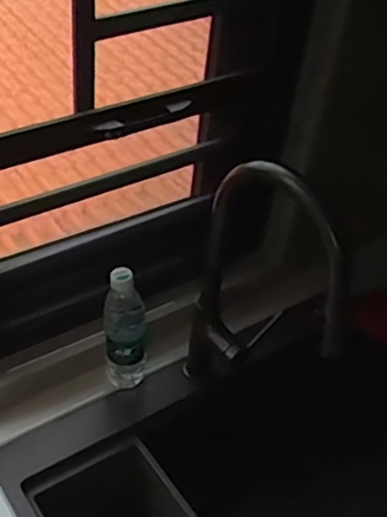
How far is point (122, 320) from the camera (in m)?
0.97
